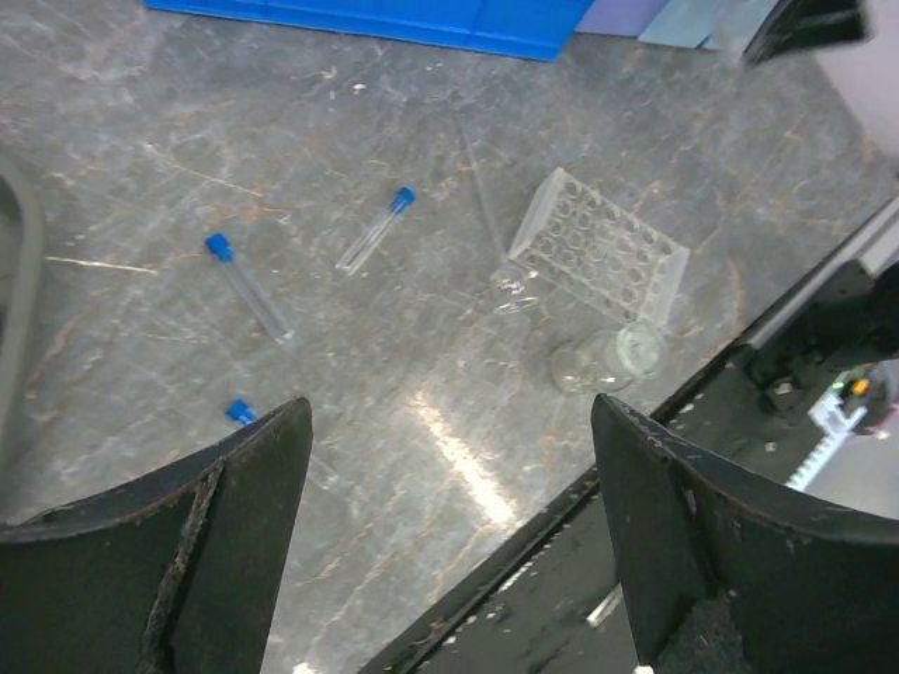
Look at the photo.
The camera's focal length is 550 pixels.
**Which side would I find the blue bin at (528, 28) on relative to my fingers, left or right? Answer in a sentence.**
I'd say right.

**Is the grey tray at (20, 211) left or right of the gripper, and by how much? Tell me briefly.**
Roughly 0.231 m left for the grey tray at (20, 211).

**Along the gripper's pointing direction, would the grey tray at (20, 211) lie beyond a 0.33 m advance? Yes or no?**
no

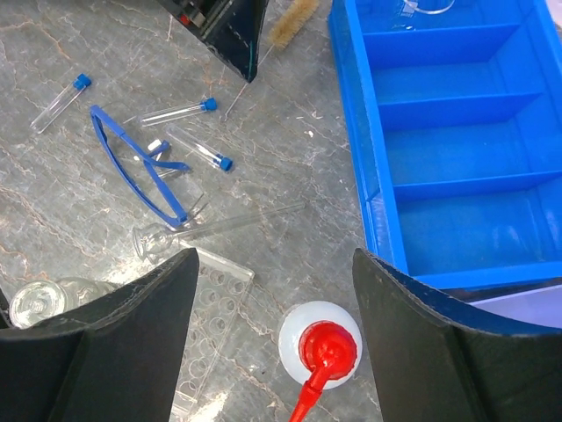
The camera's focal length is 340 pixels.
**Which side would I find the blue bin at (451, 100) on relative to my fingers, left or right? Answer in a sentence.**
I'd say right.

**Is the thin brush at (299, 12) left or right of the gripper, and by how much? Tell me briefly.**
Roughly 0.029 m right for the thin brush at (299, 12).

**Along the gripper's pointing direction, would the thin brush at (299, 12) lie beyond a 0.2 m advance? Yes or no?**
yes

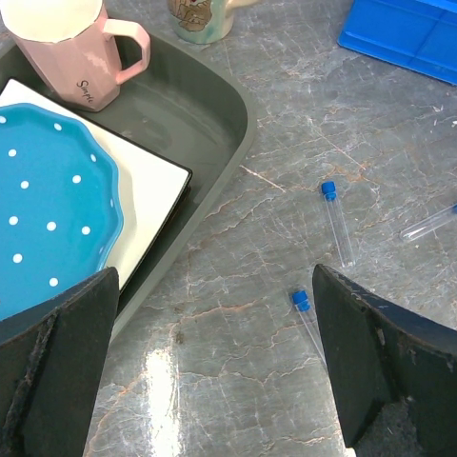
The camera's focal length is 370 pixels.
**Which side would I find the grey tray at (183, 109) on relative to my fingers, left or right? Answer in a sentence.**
I'd say left.

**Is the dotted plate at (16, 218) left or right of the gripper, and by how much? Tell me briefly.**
Roughly 0.169 m left for the dotted plate at (16, 218).

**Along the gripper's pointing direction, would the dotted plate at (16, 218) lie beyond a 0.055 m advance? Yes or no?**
yes

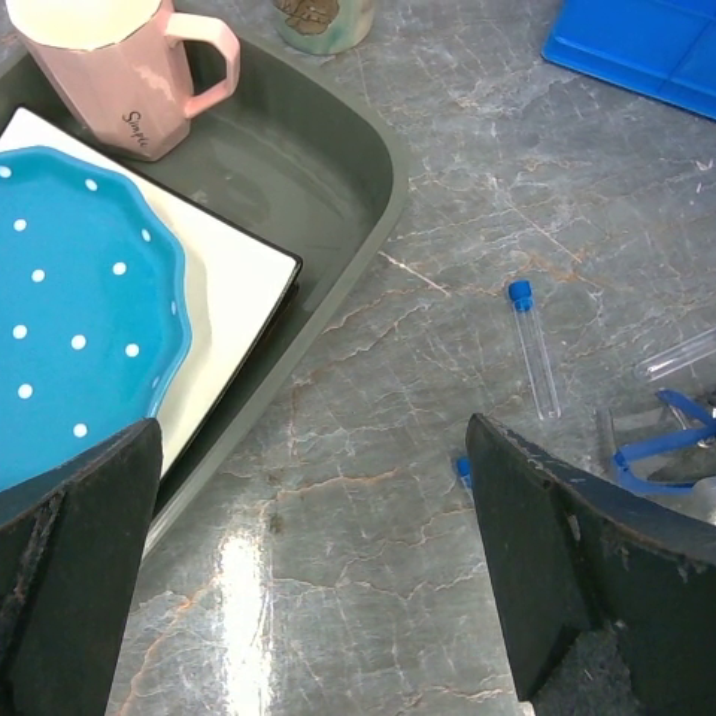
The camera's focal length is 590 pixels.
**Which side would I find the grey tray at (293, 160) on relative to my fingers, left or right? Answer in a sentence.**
I'd say left.

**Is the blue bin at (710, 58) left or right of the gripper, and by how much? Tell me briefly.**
Roughly 0.248 m right for the blue bin at (710, 58).

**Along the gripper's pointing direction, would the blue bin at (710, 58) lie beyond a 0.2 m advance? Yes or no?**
yes

